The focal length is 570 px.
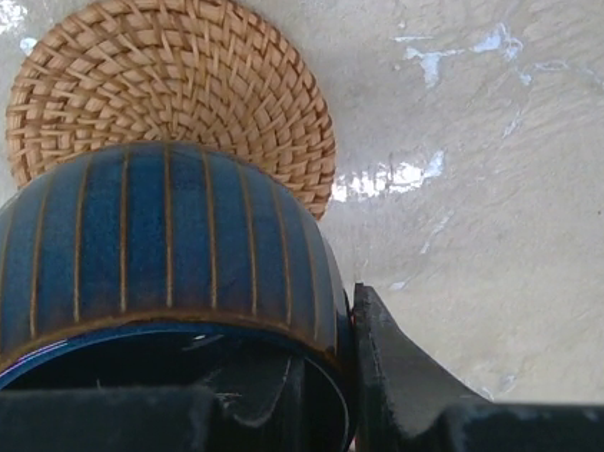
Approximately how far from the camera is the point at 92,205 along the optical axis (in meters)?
0.099

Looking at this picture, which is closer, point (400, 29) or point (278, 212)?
point (278, 212)

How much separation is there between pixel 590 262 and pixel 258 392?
203 mm

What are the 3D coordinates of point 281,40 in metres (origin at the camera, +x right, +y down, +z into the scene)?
(-0.006, -0.059, 0.180)

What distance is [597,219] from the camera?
225 millimetres

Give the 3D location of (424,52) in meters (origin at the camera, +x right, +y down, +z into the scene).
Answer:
(0.042, -0.059, 0.190)

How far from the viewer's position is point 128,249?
3.63 inches

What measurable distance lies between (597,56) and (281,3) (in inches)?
4.51

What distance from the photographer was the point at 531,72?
0.644ft

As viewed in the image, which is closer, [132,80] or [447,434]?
[447,434]

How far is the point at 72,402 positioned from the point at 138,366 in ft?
0.294

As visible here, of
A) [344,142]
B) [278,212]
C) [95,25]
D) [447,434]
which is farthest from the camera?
[344,142]

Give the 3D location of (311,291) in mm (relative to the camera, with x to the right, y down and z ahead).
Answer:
(2, 12, 102)

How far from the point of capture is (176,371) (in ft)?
0.392

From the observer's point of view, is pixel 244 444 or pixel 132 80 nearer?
pixel 244 444

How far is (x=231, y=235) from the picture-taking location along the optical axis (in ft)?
0.321

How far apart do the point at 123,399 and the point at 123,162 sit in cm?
7.9

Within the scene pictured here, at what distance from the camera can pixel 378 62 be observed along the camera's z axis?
0.190m

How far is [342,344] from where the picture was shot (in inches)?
4.16

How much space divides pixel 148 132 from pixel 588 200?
17.1cm

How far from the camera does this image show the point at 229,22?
0.577 feet

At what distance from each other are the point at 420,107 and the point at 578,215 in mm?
84

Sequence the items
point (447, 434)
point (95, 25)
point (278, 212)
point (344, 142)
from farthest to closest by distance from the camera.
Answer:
point (344, 142)
point (95, 25)
point (278, 212)
point (447, 434)
